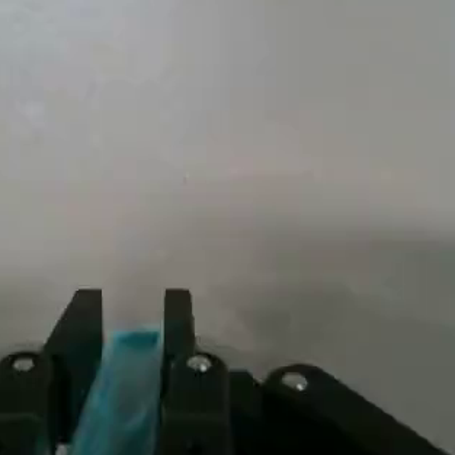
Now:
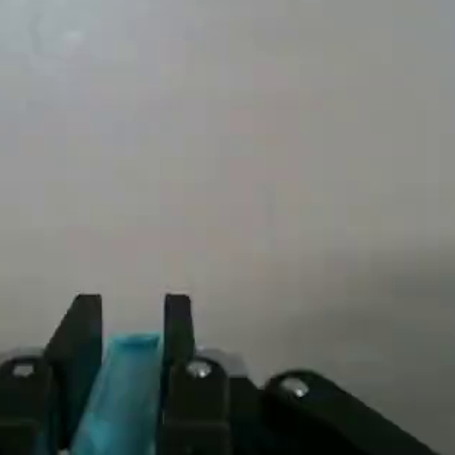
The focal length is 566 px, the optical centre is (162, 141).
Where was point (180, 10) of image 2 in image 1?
[195, 110]
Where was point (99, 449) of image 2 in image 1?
moved
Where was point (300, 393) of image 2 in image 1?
on the gripper
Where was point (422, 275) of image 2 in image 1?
out of view
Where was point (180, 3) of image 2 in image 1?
[197, 97]
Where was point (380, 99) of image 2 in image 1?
out of view
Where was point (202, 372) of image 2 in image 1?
on the gripper
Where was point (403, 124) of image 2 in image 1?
out of view
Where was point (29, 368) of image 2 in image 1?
on the gripper
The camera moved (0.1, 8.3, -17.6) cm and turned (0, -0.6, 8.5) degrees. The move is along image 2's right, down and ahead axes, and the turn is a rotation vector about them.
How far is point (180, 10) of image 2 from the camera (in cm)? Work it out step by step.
Same point in image 1: (195, 110)
Lens distortion: small
With the camera's turn undone = (195, 110) rotated by (0, 0.6, -8.5) degrees = (196, 105)
Parallax in y = 105 − 10 = 95 px
Pixels from centre = 105 − 141 = -36 px
Depth = (focal length × move down − pixels from centre × move ahead) / parallax = (566 × 8.3 − (-36) × (-17.6)) / 95 = (4697.8 − 633.6) / 95 = 4064.2 / 95 = 42.8 cm
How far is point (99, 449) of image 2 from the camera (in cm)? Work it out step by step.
Same point in image 1: it moved, so can't triangulate
Depth ≈ 11.9 cm
